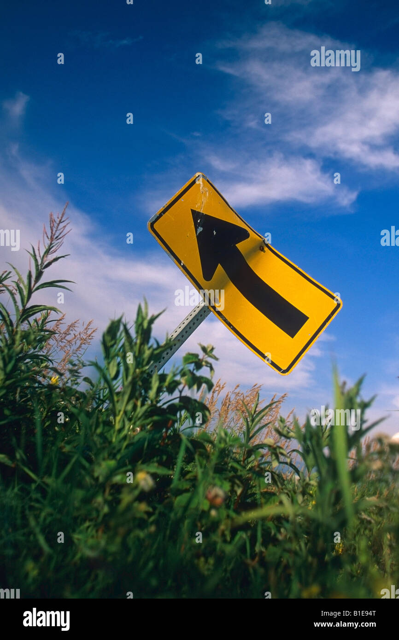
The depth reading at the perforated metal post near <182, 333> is 2.24 meters.
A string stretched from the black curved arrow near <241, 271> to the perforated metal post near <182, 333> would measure 0.64 meters.
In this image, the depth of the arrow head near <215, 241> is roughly 2.59 meters.
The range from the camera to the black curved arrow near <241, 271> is 2.64 meters.
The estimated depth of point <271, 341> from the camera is 2.57 meters.
